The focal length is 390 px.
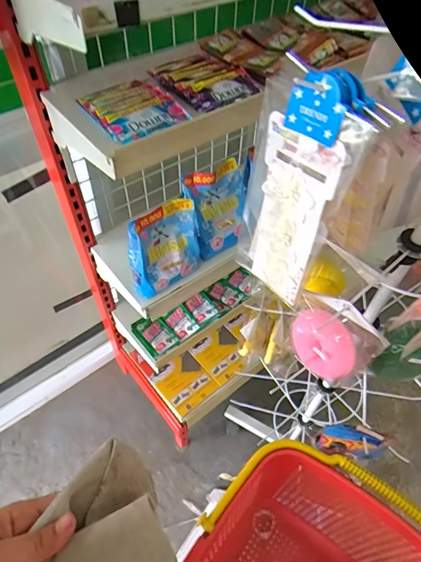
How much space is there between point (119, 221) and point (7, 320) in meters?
0.538

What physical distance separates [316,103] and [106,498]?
1.107 feet

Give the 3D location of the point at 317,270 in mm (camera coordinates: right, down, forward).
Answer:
(142, -14, 516)

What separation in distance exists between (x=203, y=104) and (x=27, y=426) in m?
1.222

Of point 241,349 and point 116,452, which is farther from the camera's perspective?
point 241,349

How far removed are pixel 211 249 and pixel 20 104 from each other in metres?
0.460

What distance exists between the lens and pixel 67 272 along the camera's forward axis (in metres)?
1.233

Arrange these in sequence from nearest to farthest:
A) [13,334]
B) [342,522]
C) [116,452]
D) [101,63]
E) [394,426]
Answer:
1. [116,452]
2. [101,63]
3. [342,522]
4. [13,334]
5. [394,426]

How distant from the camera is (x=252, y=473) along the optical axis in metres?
0.476

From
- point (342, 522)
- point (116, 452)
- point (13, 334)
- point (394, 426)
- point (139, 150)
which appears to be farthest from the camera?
point (394, 426)

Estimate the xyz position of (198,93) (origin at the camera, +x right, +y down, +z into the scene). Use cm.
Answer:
(-1.8, -28.4, 58.8)

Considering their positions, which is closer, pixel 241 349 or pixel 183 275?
pixel 241 349

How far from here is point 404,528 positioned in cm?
46.2

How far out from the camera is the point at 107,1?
0.395 metres

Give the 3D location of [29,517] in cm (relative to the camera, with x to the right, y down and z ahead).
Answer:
(-13.1, 17.1, 27.9)

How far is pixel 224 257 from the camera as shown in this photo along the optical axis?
866mm

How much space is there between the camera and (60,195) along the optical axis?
3.300 feet

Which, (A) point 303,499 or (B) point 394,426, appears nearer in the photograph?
(A) point 303,499

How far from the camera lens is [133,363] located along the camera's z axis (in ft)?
4.060

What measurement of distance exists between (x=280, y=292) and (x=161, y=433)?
101.6 cm

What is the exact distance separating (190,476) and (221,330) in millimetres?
464

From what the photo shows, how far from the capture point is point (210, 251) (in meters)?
0.853

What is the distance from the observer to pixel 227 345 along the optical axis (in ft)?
4.153
